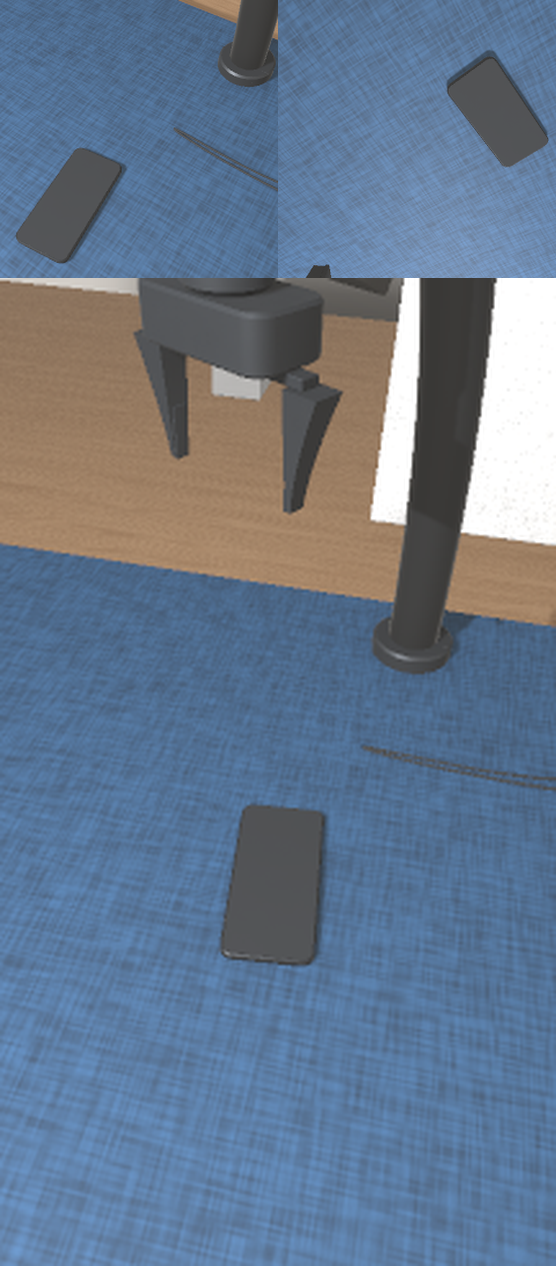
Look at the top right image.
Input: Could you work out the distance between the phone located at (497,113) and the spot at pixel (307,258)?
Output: 41.0 centimeters
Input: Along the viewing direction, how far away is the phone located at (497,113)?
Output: Its depth is about 39.9 centimeters.
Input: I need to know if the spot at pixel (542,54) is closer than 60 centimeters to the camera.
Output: Yes
